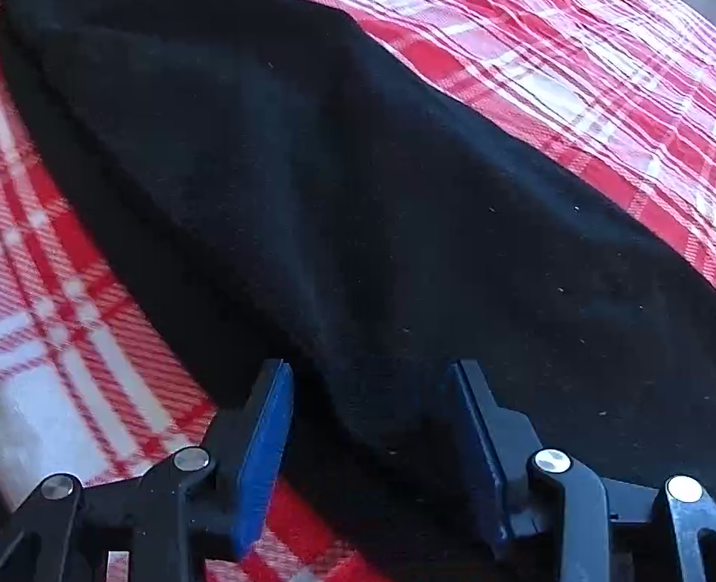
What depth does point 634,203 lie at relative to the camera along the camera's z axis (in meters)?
0.210

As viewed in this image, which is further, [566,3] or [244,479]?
[566,3]

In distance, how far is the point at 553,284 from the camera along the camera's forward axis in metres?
0.152

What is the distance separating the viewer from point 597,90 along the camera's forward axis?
28.5cm

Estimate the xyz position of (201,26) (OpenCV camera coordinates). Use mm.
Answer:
(-82, -133, 200)

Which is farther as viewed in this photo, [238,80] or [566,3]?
[566,3]

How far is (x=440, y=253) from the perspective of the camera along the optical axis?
15.4 cm

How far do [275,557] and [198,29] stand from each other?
0.230m

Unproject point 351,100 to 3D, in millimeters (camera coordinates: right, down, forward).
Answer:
(-3, -78, 181)

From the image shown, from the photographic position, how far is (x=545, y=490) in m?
0.072

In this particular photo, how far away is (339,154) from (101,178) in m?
0.097

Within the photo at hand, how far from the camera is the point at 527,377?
0.136m

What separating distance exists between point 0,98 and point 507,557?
293mm

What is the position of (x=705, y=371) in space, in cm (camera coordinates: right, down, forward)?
(13.7, 3.5, 14.5)

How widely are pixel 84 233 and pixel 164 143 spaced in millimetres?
47

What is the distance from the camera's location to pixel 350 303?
0.143 m

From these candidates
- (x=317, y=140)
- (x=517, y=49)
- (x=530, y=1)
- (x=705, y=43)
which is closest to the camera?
(x=317, y=140)

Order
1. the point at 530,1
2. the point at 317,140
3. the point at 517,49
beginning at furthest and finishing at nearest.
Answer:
the point at 530,1 > the point at 517,49 > the point at 317,140

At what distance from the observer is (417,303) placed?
14.4 centimetres

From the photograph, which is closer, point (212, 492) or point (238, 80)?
point (212, 492)

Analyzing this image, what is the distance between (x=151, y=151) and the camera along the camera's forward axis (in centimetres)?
16.2

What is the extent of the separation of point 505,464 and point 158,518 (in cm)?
6.1

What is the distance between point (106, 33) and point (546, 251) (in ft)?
0.775
